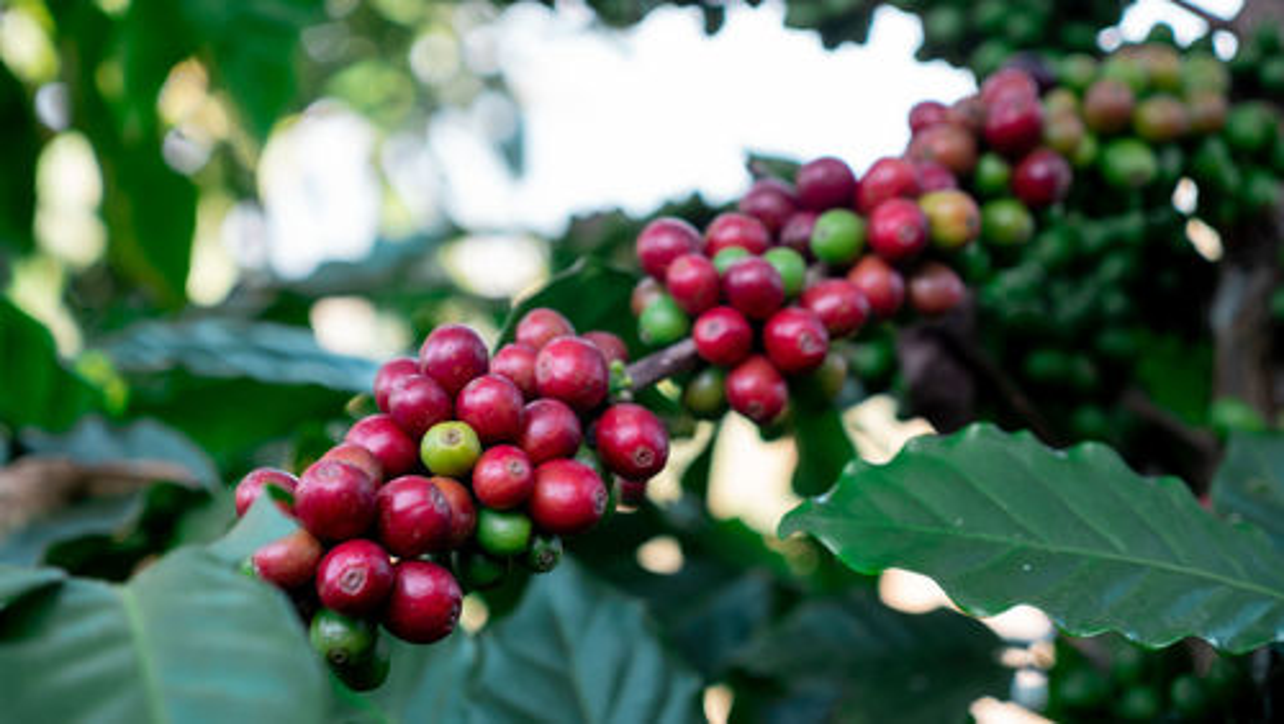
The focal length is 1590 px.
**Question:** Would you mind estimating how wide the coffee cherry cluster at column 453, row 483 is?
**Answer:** Around 4 centimetres.

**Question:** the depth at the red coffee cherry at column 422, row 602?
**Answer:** Around 26 centimetres.

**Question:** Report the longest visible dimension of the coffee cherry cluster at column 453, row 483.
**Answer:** Around 7 centimetres.

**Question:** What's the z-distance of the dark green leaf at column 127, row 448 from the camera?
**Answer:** Around 49 centimetres.

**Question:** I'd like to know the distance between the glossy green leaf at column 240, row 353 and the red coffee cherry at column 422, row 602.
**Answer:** Around 24 centimetres.

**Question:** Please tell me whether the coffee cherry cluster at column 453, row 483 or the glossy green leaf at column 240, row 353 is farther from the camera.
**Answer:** The glossy green leaf.

